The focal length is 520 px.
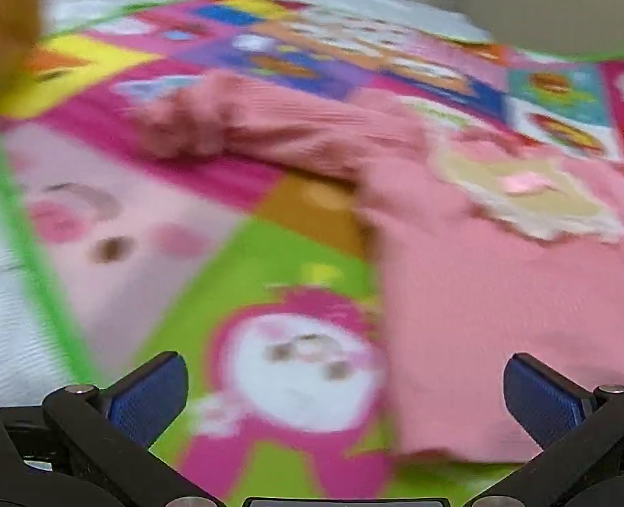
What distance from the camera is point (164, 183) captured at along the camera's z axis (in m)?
0.33

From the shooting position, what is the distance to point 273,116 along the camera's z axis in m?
0.39

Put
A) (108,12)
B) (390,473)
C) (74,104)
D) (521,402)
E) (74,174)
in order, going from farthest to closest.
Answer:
(108,12)
(74,104)
(74,174)
(390,473)
(521,402)

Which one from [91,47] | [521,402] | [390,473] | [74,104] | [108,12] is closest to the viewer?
[521,402]

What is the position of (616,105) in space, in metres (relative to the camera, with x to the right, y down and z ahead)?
(0.517, -0.250, 0.757)

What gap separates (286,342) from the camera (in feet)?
0.84

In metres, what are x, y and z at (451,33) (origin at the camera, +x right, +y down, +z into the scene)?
(0.306, -0.488, 1.060)

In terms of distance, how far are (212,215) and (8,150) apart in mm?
158

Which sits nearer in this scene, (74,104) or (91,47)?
(74,104)

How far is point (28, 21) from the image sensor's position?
339 mm

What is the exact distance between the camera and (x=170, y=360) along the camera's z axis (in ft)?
0.42

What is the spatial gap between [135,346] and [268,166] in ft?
0.62

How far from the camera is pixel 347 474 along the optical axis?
211 mm

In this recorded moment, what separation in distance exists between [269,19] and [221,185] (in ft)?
1.61

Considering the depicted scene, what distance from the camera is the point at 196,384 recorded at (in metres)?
0.23

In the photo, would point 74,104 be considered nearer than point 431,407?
No

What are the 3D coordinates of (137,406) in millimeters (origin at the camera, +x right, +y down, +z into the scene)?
(-40, 35, 111)

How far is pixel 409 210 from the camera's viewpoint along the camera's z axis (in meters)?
0.34

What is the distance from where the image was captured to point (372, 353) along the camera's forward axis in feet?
0.86

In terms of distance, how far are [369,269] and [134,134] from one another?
0.661 ft

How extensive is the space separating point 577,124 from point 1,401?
0.83 m

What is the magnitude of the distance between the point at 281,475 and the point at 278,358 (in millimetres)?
61

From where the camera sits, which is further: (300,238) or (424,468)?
(300,238)
